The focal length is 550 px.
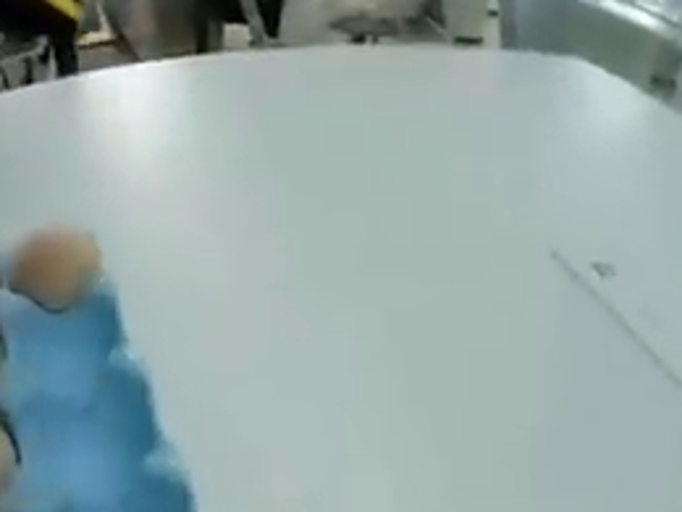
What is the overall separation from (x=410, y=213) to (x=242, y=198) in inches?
4.14

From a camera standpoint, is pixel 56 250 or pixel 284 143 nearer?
pixel 56 250

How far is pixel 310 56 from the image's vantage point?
0.644 meters

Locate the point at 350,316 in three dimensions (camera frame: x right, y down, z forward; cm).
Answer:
(0.4, 2.8, 26.0)

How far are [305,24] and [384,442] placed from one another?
2067mm

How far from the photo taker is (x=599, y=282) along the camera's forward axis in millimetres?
319

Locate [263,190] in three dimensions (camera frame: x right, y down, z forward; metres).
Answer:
(-0.048, -0.042, 0.350)

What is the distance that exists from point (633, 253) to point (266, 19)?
2.047m

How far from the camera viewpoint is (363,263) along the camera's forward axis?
0.971 ft

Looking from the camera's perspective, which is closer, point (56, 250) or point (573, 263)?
point (56, 250)

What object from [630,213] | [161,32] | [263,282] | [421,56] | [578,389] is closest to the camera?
[578,389]

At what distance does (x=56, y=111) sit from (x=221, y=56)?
22.8 centimetres

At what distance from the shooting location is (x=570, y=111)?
61.2 cm

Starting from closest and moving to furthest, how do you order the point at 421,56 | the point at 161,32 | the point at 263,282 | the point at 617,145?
the point at 263,282 < the point at 617,145 < the point at 421,56 < the point at 161,32

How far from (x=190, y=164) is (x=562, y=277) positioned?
25.5 cm

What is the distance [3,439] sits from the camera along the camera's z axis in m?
0.137

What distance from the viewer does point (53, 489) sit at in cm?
13.1

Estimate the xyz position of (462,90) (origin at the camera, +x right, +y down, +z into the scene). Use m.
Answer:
(0.143, -0.187, 0.597)

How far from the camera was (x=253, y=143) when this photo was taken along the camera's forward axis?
412 mm

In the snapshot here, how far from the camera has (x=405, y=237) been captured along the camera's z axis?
324 millimetres

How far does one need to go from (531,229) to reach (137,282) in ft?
0.819

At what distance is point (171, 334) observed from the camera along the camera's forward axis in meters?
0.235

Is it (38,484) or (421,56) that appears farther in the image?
(421,56)
